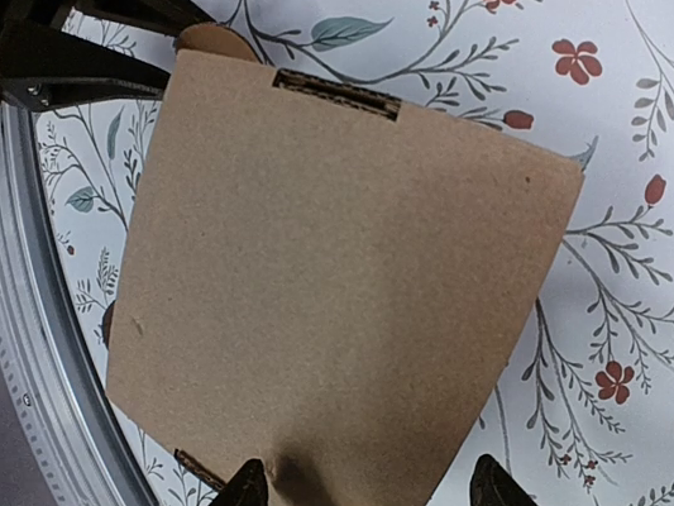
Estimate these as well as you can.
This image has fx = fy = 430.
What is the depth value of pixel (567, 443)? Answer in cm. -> Estimated at 12.2 centimeters.
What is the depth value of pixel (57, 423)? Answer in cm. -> Estimated at 25.7 centimeters.
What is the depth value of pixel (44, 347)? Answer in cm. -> Estimated at 25.6 centimeters.
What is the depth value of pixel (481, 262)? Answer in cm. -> Estimated at 7.4 centimeters.
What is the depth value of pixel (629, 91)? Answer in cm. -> Estimated at 10.8 centimeters.
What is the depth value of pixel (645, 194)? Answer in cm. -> Estimated at 10.8 centimeters.
